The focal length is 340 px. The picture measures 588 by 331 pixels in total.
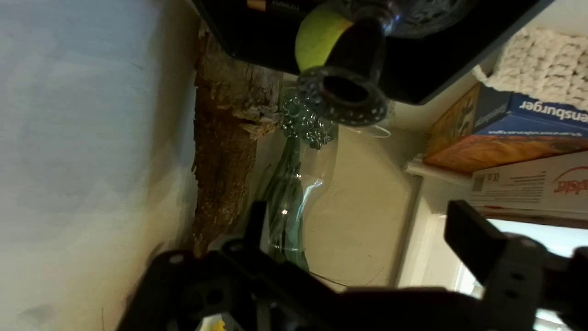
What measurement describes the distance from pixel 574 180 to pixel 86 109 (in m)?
0.372

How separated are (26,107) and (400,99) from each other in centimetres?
25.3

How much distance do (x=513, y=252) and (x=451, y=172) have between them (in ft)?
1.353

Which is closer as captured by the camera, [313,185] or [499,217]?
[499,217]

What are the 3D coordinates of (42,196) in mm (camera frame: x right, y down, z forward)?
(-170, 19, 226)

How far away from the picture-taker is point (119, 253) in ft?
1.058

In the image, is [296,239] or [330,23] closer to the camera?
[330,23]

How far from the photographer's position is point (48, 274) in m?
0.249

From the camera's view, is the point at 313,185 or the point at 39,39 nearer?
the point at 39,39

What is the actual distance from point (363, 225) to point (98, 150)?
0.394 meters

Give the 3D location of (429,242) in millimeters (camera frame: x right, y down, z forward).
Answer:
(197, 111, 498)

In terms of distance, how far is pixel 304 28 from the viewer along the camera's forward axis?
0.230 m

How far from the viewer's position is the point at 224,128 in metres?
0.311

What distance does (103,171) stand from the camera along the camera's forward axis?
10.65 inches

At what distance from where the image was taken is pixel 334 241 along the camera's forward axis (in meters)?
0.544

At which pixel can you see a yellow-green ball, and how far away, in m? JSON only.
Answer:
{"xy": [316, 39], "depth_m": 0.223}

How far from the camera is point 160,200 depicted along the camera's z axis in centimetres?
36.2

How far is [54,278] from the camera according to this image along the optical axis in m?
0.256
